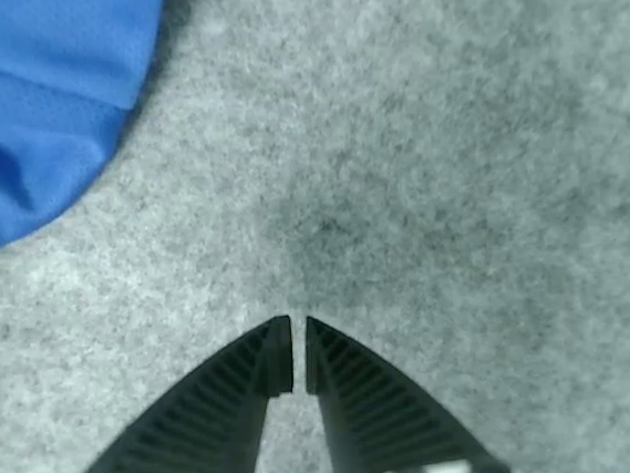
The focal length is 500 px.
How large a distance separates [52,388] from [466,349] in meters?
0.12

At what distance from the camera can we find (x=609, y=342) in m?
0.14

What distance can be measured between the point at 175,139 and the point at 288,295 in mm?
49

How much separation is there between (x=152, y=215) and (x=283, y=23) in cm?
5.7

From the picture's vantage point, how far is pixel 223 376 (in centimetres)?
10.1

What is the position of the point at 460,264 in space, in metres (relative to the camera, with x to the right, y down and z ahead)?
(0.040, 0.008, 0.136)

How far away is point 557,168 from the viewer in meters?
0.13

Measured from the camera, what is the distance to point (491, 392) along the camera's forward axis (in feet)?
0.48

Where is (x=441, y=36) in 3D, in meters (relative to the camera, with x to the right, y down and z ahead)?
(0.031, -0.049, 0.122)

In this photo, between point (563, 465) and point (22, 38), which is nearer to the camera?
point (22, 38)

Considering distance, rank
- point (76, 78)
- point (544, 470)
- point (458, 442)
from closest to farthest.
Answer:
point (458, 442) → point (76, 78) → point (544, 470)

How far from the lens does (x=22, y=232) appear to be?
121 millimetres

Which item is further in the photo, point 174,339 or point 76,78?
point 174,339

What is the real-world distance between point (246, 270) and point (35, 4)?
7.3 centimetres

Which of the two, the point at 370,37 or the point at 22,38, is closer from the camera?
the point at 22,38

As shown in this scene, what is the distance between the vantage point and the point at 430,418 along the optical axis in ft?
0.29

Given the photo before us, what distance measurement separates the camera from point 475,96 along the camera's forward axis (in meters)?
0.13

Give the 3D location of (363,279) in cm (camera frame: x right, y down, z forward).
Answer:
(1.3, 1.2, 13.5)

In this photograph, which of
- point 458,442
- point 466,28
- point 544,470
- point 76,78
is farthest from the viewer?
point 544,470

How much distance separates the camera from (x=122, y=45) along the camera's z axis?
0.10 metres

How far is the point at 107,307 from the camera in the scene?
13.3cm

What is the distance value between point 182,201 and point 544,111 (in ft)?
0.31

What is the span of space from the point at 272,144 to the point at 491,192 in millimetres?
58
